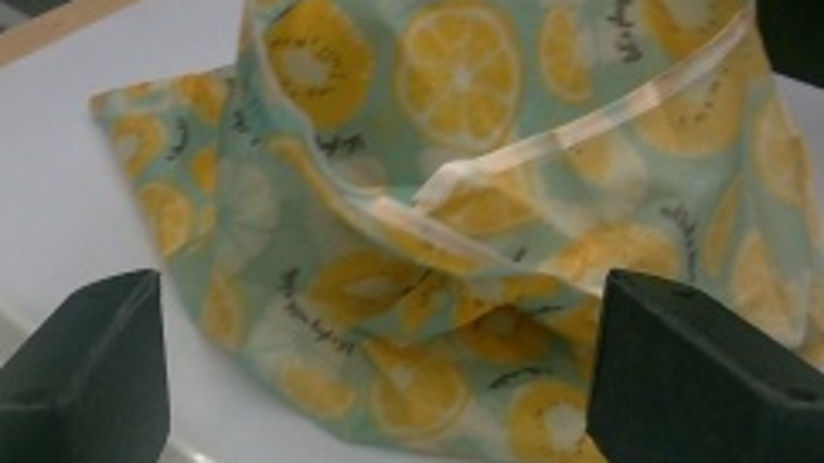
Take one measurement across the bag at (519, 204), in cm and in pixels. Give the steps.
Actual size ≈ 27.9 cm
Edge pixels: (141, 204), (812, 204)
Size in the image = 812 - 141 = 671 px
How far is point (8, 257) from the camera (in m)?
0.35
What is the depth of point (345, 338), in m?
0.30
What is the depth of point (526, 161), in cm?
23.1
